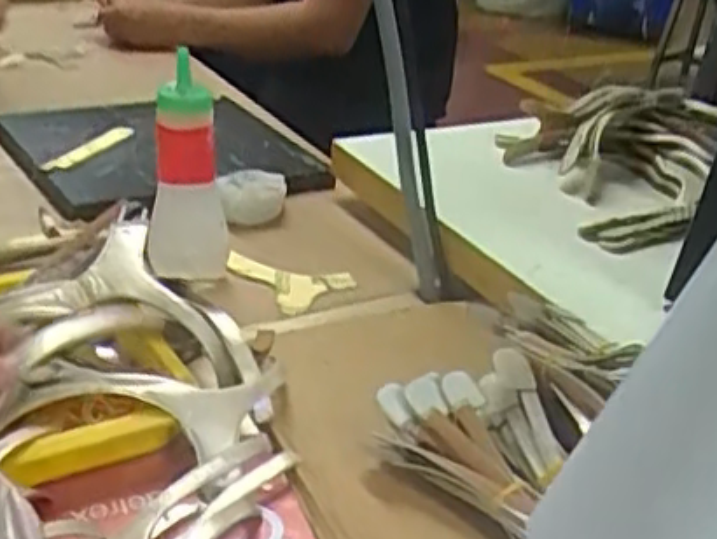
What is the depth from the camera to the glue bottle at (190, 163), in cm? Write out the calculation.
Edges: (187, 48), (187, 281)
True size across the view ≈ 19.9 cm
Apparent size = 281 - 48 = 233 px
Focal length ≈ 990 px
Distance from the camera = focal length × true size / apparent size = 990 × 19.9 / 233 = 84.6 cm
